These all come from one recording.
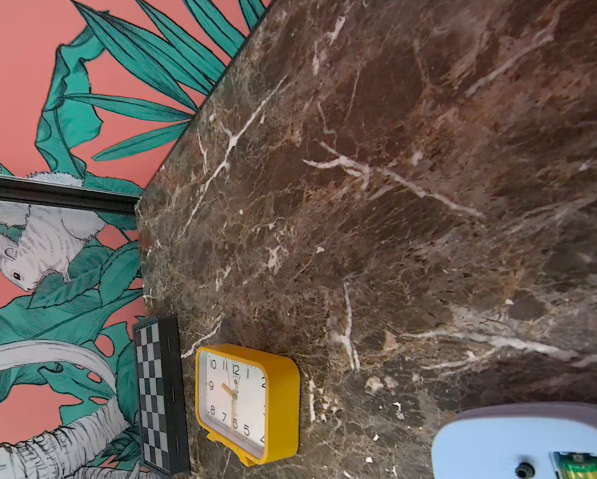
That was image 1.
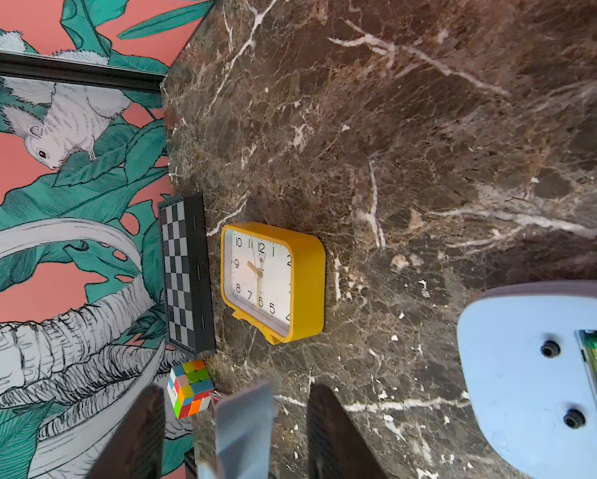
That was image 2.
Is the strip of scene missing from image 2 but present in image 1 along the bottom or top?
Top

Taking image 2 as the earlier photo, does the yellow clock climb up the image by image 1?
No

